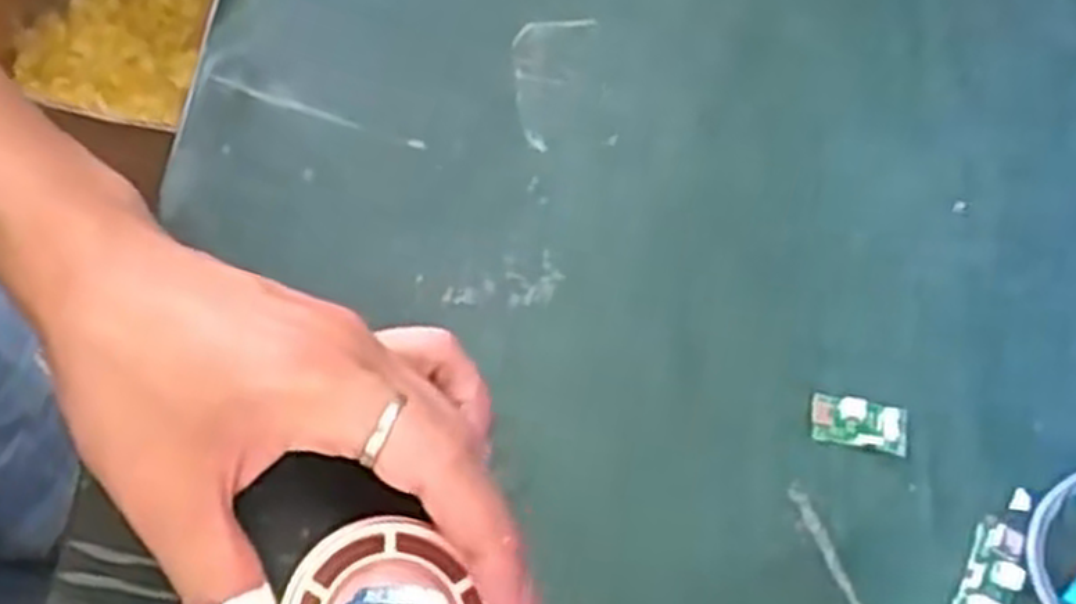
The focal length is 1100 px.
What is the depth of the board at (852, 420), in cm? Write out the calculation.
Edges: (809, 414), (908, 432)
Physical size ≈ 3.2 cm
Apparent size = √((908 - 809)² + (432 - 414)²) = 101 px
Distance from the camera = focal length × physical size / apparent size = 1100 × 3.2 / 101 = 34.9 cm
